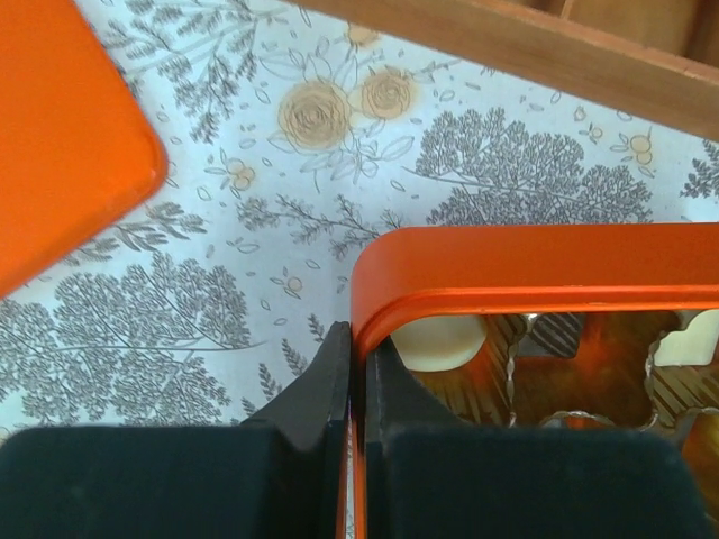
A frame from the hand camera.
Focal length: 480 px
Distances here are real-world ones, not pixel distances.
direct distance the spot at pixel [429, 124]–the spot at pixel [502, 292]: 7 inches.
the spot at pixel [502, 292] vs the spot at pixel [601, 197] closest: The spot at pixel [502, 292].
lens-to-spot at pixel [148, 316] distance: 10 inches.
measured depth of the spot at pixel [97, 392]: 10 inches.
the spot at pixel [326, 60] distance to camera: 11 inches.
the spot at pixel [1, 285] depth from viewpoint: 10 inches.
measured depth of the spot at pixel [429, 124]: 10 inches.
